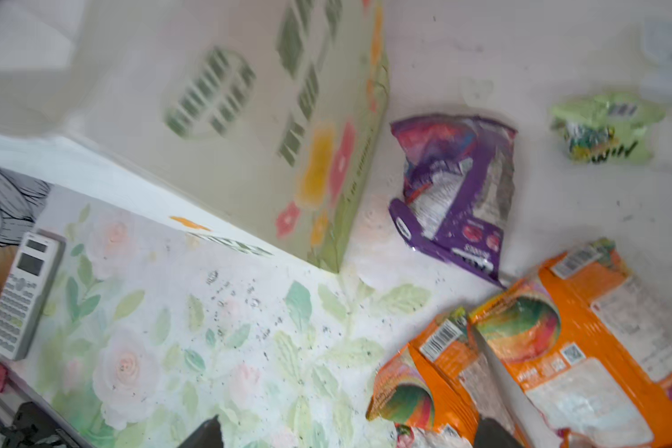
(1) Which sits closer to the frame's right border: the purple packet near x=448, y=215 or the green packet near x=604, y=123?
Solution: The green packet.
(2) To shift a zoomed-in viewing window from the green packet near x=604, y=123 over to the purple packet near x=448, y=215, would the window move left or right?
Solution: Left.
